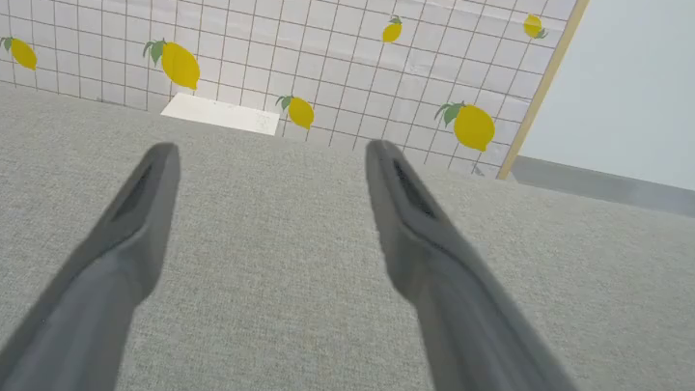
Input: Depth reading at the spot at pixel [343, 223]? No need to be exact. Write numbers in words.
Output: thirty-three centimetres
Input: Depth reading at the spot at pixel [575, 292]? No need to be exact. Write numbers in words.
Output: thirty-four centimetres
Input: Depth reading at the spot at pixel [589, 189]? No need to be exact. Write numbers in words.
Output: one hundred fifteen centimetres
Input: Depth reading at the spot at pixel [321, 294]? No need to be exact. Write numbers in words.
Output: twenty-seven centimetres
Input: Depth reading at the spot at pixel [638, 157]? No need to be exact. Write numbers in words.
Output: one hundred sixteen centimetres
